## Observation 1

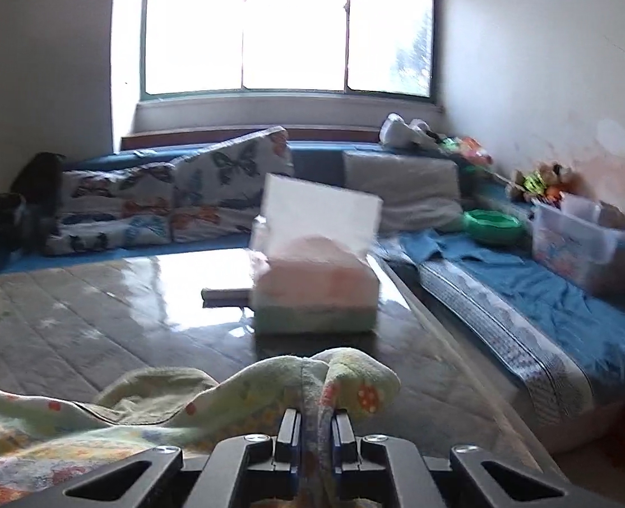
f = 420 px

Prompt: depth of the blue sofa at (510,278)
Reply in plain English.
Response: 1.35 m, roughly.

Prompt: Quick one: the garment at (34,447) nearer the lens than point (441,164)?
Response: yep

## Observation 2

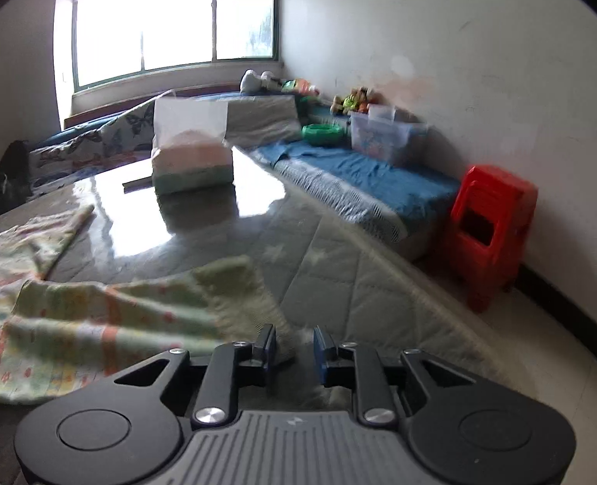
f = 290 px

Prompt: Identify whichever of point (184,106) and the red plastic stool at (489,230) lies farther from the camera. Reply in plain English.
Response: My answer is the red plastic stool at (489,230).

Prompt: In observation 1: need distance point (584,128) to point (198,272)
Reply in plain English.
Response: Straight line: 1.76 m.

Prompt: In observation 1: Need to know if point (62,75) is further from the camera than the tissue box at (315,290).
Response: yep

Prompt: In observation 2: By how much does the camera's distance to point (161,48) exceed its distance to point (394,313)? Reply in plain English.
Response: 1.84 m farther.

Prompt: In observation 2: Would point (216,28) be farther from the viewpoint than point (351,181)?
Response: yep

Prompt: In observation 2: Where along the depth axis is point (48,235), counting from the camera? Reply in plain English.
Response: About 0.29 m.

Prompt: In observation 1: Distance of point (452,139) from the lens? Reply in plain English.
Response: It's 2.31 m away.

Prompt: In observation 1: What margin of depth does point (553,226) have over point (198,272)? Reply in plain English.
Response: 0.87 m more distance.

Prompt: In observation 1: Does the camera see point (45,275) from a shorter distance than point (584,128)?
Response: yep

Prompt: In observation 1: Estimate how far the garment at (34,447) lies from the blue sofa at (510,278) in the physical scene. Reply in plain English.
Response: Close to 1.45 m.

